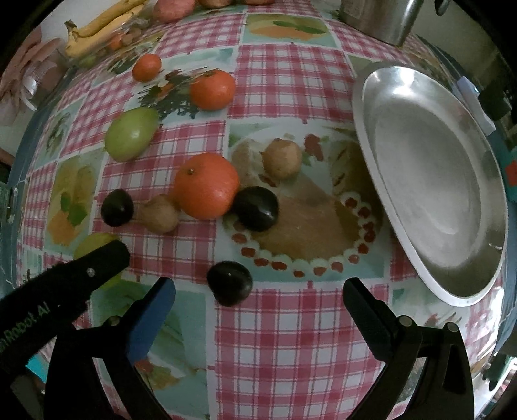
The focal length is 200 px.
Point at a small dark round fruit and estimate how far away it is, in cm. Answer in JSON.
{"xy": [230, 282], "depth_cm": 10.3}
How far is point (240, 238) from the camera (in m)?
0.126
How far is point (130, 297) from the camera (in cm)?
12.2
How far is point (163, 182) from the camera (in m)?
0.135
